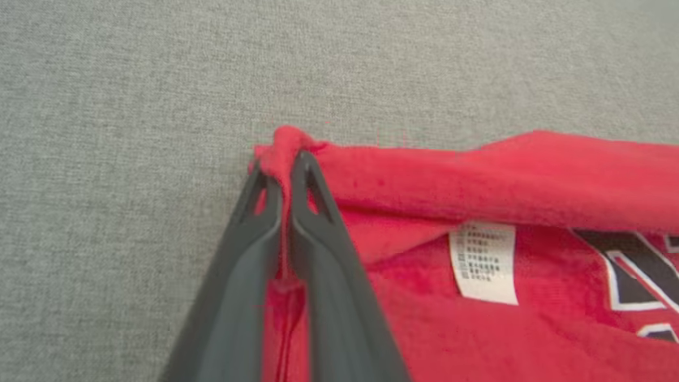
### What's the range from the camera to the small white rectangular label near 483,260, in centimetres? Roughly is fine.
17 cm from the camera.

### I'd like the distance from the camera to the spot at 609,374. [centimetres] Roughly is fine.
It's about 16 cm away.

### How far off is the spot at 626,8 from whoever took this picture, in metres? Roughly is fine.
It's about 0.32 m away.

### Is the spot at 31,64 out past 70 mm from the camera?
Yes

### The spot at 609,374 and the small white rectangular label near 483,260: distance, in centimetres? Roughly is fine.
6 cm or so.

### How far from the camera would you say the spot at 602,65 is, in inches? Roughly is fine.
That's 10 in.

